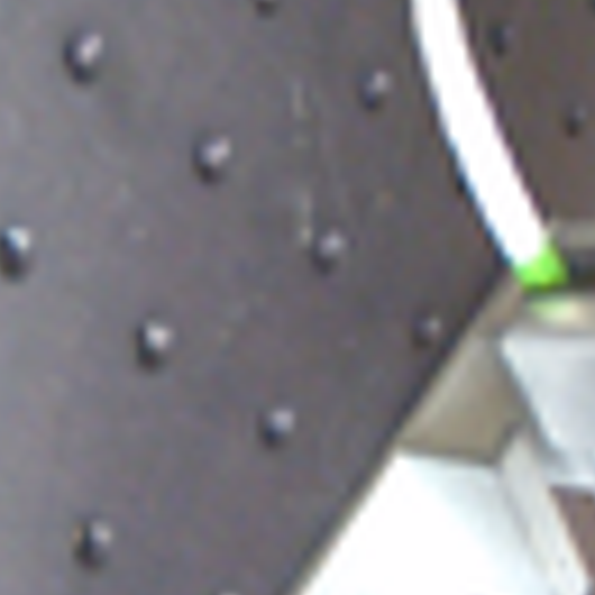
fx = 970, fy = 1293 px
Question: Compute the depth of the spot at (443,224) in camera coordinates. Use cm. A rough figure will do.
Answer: It's roughly 18 cm from the lens.

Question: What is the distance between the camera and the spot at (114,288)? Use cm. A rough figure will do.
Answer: Approximately 15 cm.

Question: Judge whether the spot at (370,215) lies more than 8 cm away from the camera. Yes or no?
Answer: yes

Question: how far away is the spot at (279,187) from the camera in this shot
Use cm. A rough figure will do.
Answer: It's roughly 16 cm from the lens.

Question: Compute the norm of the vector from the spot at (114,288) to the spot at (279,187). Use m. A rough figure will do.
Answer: The distance is about 0.03 m.

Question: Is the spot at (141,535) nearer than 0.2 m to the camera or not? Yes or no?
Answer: yes

